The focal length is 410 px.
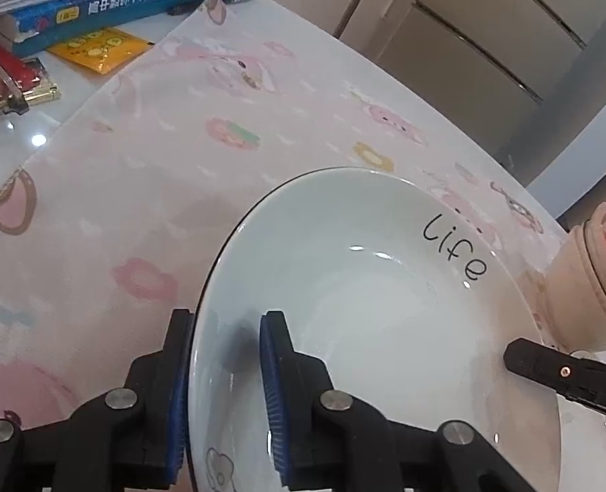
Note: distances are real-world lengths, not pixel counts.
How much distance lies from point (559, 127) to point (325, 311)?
1607 mm

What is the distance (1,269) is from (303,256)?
0.391 feet

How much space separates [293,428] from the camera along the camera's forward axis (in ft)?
0.259

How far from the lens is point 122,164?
179 millimetres

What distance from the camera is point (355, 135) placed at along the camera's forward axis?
0.304m

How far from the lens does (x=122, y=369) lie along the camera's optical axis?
0.131 meters

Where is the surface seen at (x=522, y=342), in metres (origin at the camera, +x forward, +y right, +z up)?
(0.195, 0.122, -0.053)

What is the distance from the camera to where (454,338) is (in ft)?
0.674

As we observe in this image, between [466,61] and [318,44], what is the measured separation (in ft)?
2.932

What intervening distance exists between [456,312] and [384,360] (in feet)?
0.191

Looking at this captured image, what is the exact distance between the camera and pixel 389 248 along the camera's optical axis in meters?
0.197

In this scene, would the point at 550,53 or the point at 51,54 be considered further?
the point at 550,53

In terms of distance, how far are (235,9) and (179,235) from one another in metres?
0.284

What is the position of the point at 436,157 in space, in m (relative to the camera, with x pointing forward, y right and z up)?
(0.361, 0.127, 0.079)

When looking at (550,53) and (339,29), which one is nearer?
(550,53)

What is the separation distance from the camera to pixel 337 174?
16.6cm

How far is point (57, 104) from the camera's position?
175mm

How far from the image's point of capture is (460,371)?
19.9 cm

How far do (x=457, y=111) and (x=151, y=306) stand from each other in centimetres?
126.0

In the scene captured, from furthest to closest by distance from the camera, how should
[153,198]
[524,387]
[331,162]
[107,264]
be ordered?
[331,162], [524,387], [153,198], [107,264]

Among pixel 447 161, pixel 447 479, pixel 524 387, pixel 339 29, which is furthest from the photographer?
pixel 339 29

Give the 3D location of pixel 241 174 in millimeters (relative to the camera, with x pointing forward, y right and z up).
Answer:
(216, -33, 39)

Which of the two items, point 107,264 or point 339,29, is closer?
point 107,264
